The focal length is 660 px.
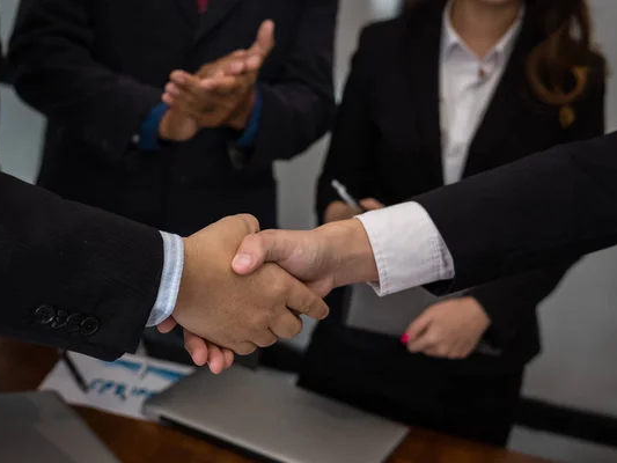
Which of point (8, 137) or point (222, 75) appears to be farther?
point (8, 137)

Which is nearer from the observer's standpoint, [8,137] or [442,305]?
[442,305]

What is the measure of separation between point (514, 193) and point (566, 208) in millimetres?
68

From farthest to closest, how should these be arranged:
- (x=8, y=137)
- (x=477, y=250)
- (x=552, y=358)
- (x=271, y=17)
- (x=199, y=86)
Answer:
1. (x=552, y=358)
2. (x=8, y=137)
3. (x=271, y=17)
4. (x=199, y=86)
5. (x=477, y=250)

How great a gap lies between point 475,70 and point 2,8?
103 centimetres

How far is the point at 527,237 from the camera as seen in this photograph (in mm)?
850

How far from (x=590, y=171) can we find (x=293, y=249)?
1.32 feet

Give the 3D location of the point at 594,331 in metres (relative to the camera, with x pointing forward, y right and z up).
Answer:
(2.01, 0.86, -0.30)

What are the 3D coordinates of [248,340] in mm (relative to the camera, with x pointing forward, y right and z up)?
(851, -77, -140)

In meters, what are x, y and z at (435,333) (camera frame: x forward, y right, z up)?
(1.06, 0.20, -0.16)

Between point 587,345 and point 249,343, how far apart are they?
59.6 inches

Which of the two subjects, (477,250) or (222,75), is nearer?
(477,250)

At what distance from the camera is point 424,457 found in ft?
3.02

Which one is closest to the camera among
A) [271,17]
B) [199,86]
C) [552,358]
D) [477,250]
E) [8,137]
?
[477,250]

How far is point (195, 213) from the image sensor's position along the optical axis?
1.26m

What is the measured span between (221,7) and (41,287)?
2.41ft

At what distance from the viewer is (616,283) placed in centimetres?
194

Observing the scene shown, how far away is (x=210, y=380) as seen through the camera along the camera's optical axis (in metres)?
1.02

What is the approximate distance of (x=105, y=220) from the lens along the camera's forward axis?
72 cm

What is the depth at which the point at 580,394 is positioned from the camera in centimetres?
212

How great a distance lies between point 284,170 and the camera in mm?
2106

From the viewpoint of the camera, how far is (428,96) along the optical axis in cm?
118

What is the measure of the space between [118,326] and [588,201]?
0.60m
